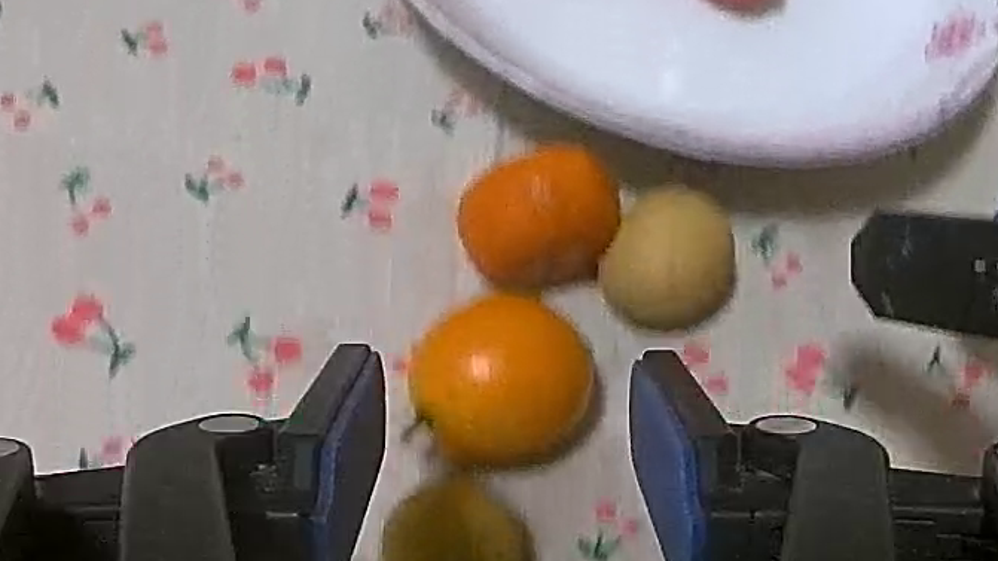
Before the grasp: does the orange near [537, 219] fit within a 2 in grip aperture? (yes/no)
Yes
The orange near [537, 219] is how far from the cherry-print cloth near [0, 85]? (Unit: inches) A rough figure will do. Digits only.
5
Which is the closer of the two, the orange near [537, 219] or the white flowered plate near [885, 37]?
orange
